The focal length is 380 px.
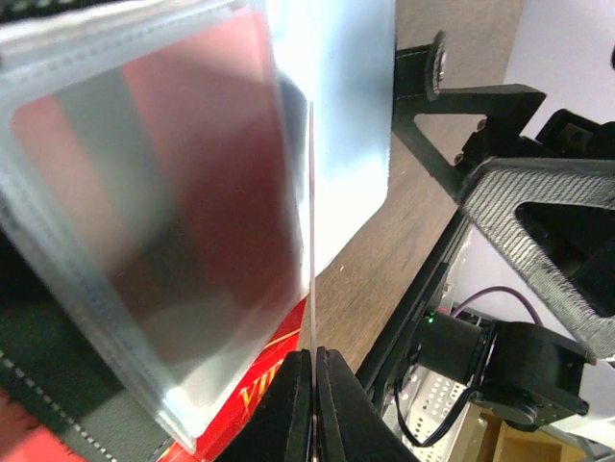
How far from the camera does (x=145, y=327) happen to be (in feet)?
0.26

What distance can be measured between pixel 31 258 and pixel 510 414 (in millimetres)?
386

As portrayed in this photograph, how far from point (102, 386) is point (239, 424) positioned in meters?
0.08

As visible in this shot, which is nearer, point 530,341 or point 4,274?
point 4,274

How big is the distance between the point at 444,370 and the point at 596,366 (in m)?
0.13

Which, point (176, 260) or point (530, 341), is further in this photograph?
point (530, 341)

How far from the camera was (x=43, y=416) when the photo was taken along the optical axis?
72 millimetres

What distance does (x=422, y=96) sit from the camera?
165mm

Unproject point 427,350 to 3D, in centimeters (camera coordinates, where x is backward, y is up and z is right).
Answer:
(-38.8, -12.0, 12.0)

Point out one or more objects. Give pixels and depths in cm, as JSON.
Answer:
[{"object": "sleeves", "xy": [173, 221], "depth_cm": 7.5}]

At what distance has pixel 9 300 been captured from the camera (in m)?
0.06

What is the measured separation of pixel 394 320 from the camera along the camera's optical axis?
0.38 m

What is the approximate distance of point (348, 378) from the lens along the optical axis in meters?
0.07

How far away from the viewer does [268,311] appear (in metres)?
0.12

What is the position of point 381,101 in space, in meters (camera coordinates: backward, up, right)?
(-0.142, 0.050, 0.027)

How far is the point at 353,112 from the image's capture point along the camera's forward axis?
0.13 m

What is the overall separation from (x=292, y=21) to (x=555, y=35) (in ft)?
1.74

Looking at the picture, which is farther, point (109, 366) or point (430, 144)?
point (430, 144)
